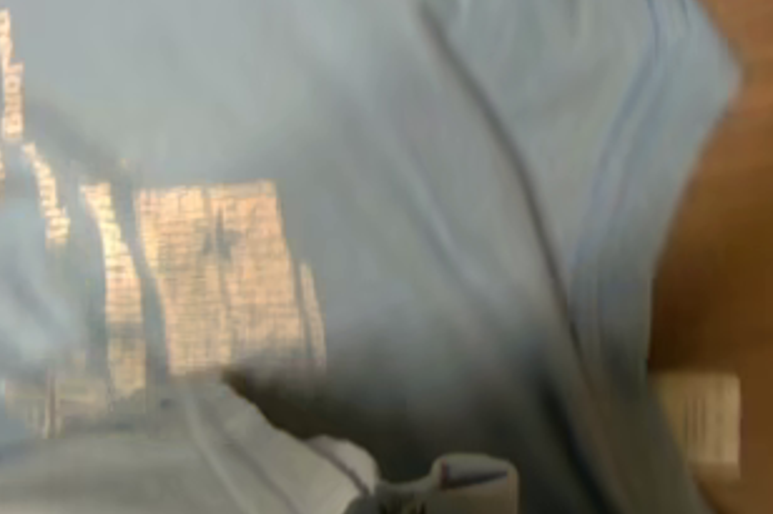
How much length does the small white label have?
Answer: 2.8 cm
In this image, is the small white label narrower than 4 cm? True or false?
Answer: True
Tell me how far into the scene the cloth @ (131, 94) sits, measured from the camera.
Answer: 26.7 cm
